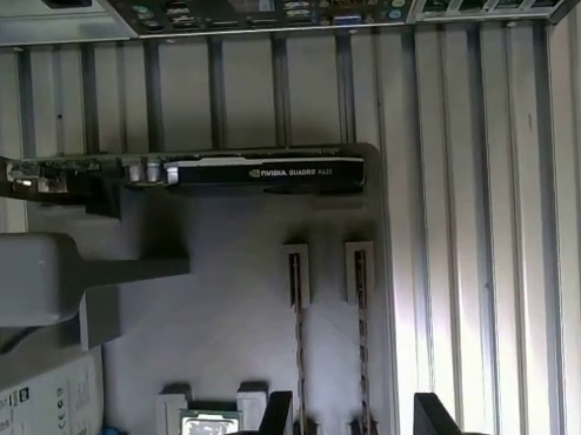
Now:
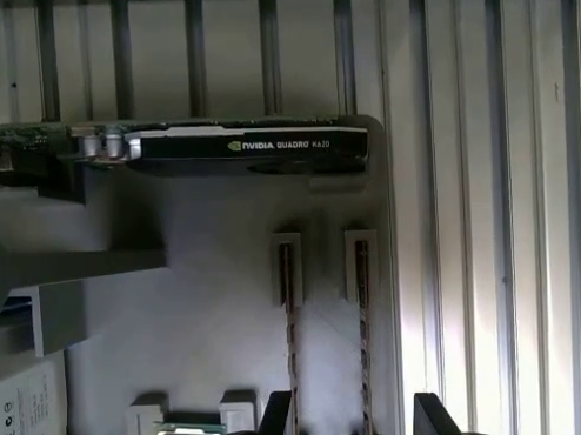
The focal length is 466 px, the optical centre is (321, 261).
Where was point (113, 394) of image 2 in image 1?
[143, 384]
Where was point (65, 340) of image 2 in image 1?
[105, 336]
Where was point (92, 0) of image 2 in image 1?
[127, 44]
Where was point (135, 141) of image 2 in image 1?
[173, 169]
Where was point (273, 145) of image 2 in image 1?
[286, 172]
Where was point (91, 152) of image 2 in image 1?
[135, 177]
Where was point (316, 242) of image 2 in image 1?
[321, 252]
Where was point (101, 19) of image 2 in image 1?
[136, 59]
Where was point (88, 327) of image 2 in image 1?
[122, 326]
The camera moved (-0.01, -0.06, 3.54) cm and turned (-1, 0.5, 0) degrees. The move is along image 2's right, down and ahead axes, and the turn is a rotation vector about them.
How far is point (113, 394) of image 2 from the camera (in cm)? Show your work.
Same point in image 1: (143, 384)
Lens distortion: small
Corrected for the turn = (143, 384) rotated by (1, -0.5, 0) degrees = (139, 376)
Disparity in x = 139 − 113 = 26 px
Pixels from centre = 139 − 321 = -182 px
Depth = (focal length × move right − pixels from centre × move ahead) ÷ disparity = (466 × (-0.01) − (-182) × 3.54) ÷ 26 = (-4.66 − (-644.28)) ÷ 26 = 639.62 ÷ 26 = 24.6 cm
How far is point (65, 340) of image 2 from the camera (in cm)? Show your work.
Same point in image 1: (105, 336)
Lens distortion: small
Corrected for the turn = (105, 336) rotated by (1, -0.5, 0) degrees = (101, 328)
Disparity in x = 101 − 65 = 36 px
Pixels from centre = 101 − 321 = -220 px
Depth = (focal length × move right − pixels from centre × move ahead) ÷ disparity = (466 × (-0.01) − (-220) × 3.54) ÷ 36 = (-4.66 − (-778.8)) ÷ 36 = 774.14 ÷ 36 = 21.5 cm
